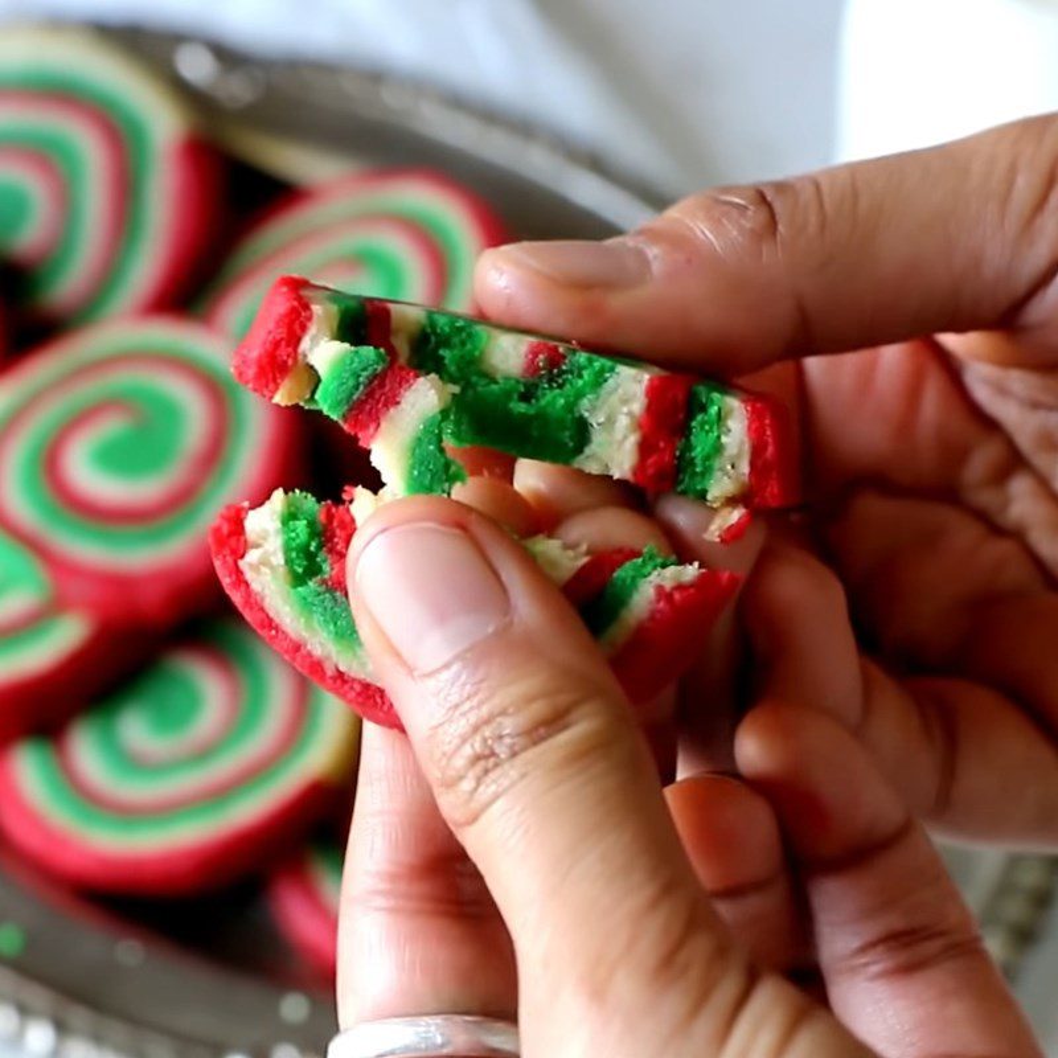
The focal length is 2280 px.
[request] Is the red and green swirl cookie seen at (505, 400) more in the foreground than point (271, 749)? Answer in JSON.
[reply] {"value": true}
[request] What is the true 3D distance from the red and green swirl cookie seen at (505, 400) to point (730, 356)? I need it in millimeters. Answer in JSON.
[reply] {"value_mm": 36}
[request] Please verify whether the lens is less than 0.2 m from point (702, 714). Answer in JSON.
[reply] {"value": false}
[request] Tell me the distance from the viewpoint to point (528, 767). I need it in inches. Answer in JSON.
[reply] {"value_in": 7.9}
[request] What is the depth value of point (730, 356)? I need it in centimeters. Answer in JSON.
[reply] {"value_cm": 25.5}
